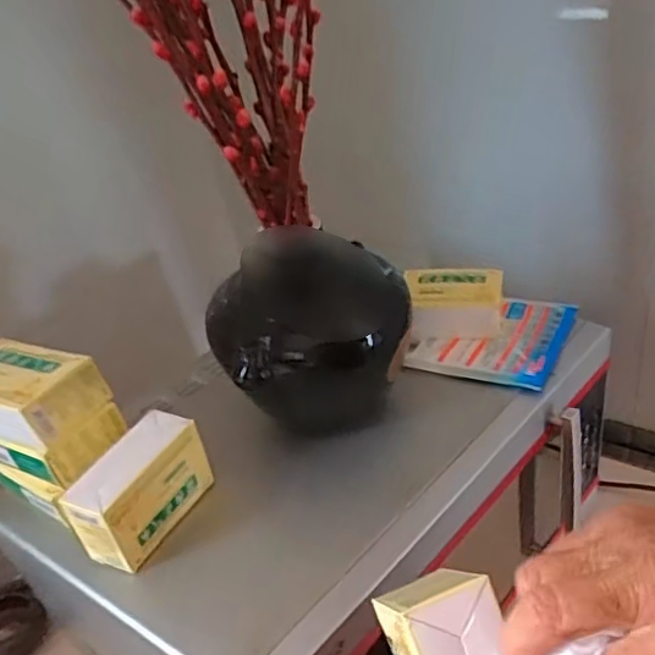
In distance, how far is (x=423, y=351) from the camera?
27.03 inches

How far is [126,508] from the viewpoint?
50.1 cm

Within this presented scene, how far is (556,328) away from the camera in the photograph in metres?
0.681

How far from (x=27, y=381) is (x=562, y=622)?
1.474ft

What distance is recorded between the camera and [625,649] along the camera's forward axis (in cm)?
21.4

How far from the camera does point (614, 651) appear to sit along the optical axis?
0.710 ft

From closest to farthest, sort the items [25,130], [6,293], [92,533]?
[92,533] < [25,130] < [6,293]

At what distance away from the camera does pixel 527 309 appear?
0.716 metres

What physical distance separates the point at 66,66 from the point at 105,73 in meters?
0.036

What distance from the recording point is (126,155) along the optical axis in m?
0.919

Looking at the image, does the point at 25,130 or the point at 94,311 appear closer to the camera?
the point at 25,130

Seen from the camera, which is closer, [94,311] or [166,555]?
[166,555]

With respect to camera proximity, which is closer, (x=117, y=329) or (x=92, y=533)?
(x=92, y=533)

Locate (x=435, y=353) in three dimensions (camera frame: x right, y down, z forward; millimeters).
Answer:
(108, 29, 677)

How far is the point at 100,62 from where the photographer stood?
2.737 ft

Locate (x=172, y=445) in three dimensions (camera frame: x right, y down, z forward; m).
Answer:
(-0.112, 0.092, 0.539)

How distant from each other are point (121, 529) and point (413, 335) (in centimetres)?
33.8

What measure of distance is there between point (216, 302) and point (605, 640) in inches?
17.17

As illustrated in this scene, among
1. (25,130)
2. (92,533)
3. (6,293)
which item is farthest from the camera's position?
(6,293)

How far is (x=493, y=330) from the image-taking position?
694 millimetres

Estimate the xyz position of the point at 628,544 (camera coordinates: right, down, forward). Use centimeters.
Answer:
(11.1, 7.9, 23.4)

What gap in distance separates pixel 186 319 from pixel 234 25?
615 millimetres

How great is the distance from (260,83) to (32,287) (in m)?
0.569
